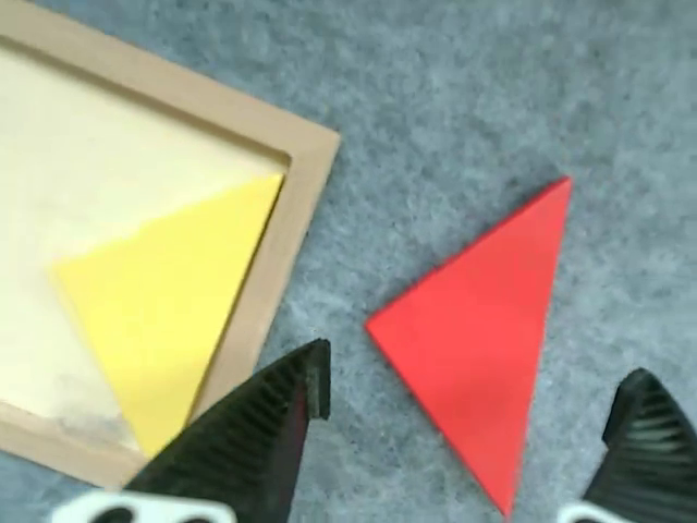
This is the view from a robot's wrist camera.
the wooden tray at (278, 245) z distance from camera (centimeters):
13
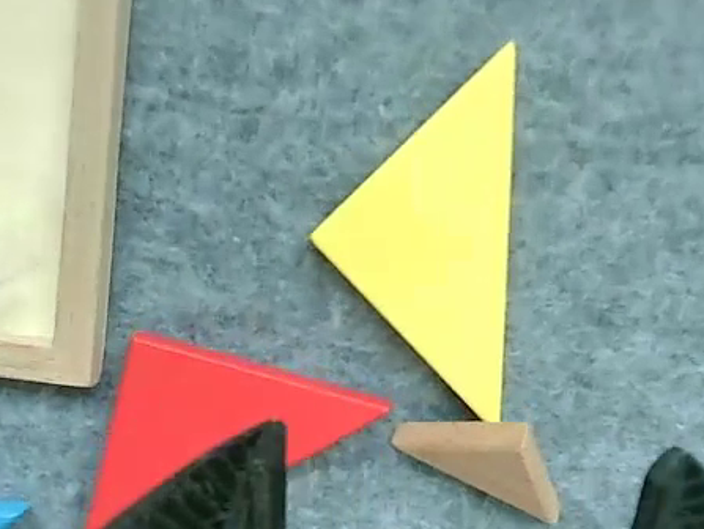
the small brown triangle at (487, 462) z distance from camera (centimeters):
17
